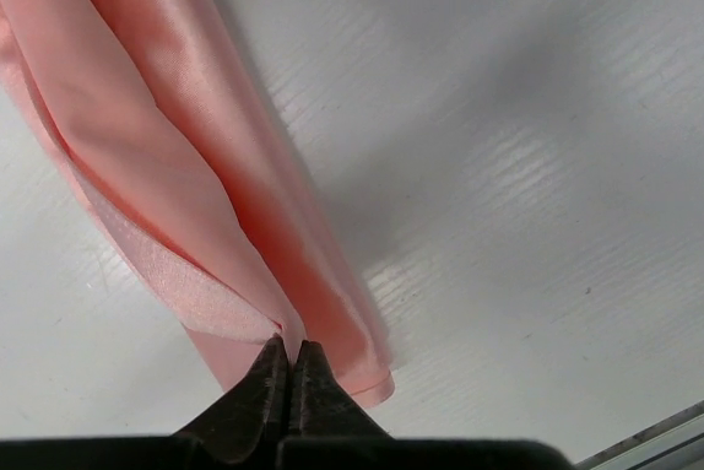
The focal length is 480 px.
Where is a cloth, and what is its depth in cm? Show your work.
Pixel: (133, 87)
Edges: (108, 235), (274, 126)
Span in pixels = sqrt((274 - 108)^2 + (235 - 126)^2) = 199 px
Physical span ≈ 7.7 cm
Distance = focal length * physical span / span in pixels = 480 * 7.7 / 199 = 18.6 cm
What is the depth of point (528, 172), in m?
0.182
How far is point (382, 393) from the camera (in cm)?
22.0
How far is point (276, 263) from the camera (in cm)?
19.1
